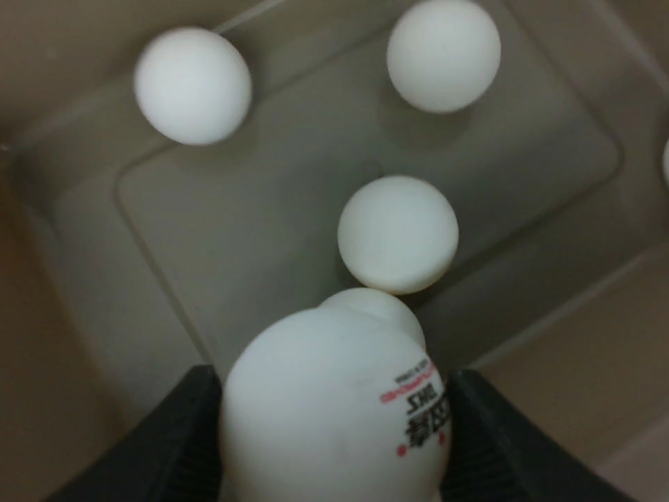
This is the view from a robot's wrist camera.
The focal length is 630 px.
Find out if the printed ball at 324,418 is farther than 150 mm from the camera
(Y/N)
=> N.
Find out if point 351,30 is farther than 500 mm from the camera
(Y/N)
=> N.
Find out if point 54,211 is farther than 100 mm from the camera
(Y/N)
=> Y.
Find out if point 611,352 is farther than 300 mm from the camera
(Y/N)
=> N.
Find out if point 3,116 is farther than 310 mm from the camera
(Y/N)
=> N.
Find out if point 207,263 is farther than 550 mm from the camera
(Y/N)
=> N.
